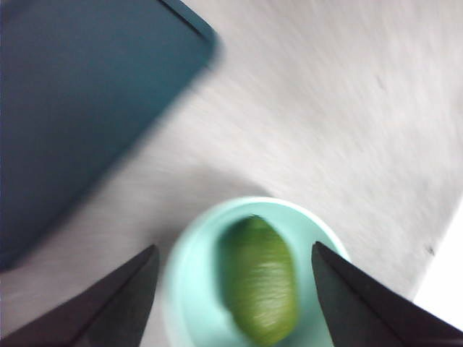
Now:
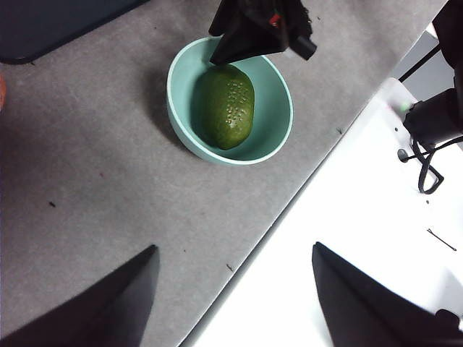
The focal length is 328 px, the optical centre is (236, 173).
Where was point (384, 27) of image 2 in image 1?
out of view
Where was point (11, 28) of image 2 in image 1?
out of view
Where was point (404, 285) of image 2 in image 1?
out of view
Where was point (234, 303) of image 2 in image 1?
out of view
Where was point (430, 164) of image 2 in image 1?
out of view
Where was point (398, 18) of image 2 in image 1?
out of view
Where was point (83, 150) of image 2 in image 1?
out of view
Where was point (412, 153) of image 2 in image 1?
out of view
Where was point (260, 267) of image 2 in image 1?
out of view
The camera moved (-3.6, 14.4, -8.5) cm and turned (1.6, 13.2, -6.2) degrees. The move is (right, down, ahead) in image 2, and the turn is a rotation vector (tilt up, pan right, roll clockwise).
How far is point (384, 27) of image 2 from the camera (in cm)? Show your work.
Same point in image 1: out of view, so can't triangulate
Estimated depth ≈ 50.3 cm
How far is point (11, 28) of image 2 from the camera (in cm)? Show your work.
Same point in image 1: out of view, so can't triangulate
Estimated depth ≈ 27.5 cm
